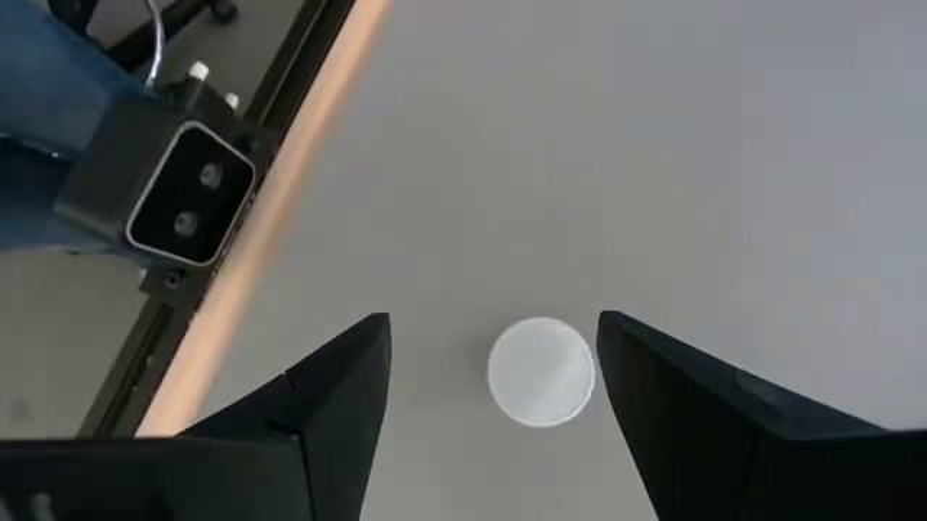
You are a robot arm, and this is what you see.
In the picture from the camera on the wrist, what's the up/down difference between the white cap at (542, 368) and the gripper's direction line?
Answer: Down by 1.0 centimeters.
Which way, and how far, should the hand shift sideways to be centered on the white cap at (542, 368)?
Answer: Right by 1.0 centimeters.
